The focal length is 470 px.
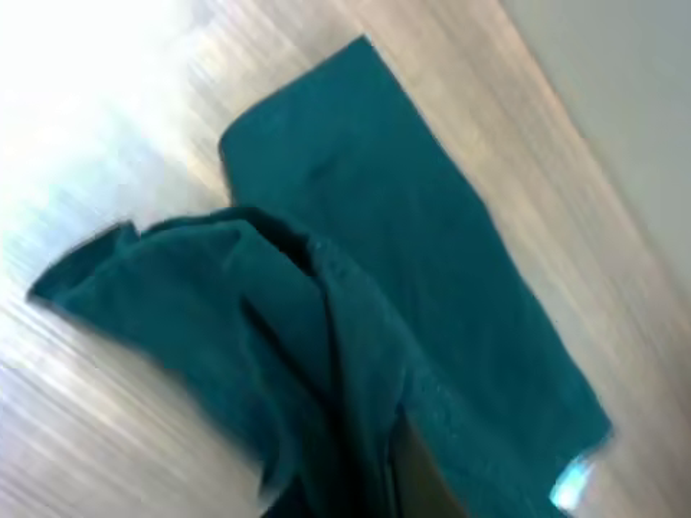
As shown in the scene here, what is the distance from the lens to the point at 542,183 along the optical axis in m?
0.502

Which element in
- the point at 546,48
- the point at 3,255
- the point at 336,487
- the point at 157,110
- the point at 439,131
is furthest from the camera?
the point at 546,48

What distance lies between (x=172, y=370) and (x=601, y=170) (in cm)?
52.9

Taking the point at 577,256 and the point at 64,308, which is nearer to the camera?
the point at 64,308

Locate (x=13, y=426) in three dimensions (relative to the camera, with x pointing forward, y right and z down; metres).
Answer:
(0.268, -0.184, 0.093)

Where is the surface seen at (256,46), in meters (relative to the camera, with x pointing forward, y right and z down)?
(0.352, -0.066, -0.158)

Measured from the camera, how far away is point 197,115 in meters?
0.328

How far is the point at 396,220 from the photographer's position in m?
0.403

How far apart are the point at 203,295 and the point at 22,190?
11.7cm

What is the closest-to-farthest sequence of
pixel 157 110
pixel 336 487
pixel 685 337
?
pixel 336 487
pixel 157 110
pixel 685 337

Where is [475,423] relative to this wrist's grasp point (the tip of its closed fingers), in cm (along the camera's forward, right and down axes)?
(33.1, 11.6, 11.9)

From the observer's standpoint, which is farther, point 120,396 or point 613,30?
point 613,30

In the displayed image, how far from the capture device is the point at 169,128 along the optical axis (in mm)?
318

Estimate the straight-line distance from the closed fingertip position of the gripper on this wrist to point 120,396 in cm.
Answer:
25.0

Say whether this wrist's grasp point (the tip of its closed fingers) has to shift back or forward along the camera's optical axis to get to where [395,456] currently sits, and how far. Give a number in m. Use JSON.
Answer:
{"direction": "back", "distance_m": 0.026}

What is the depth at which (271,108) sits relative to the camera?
0.354 metres

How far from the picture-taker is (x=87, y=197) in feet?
0.961

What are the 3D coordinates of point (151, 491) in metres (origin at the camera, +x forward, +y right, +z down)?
(0.298, -0.121, 0.146)

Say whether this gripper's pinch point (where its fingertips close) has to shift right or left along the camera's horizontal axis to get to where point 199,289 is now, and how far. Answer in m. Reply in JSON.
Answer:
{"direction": "left", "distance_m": 0.098}

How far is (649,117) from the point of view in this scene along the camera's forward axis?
485 millimetres

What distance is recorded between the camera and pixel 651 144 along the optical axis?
50.9cm

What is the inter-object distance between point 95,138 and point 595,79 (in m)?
0.488

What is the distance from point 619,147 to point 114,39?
52.9cm

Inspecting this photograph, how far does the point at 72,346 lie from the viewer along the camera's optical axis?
284 mm

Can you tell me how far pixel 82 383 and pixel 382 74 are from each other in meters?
0.322

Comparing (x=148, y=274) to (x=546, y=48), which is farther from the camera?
(x=546, y=48)

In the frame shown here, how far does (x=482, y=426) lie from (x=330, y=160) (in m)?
0.282
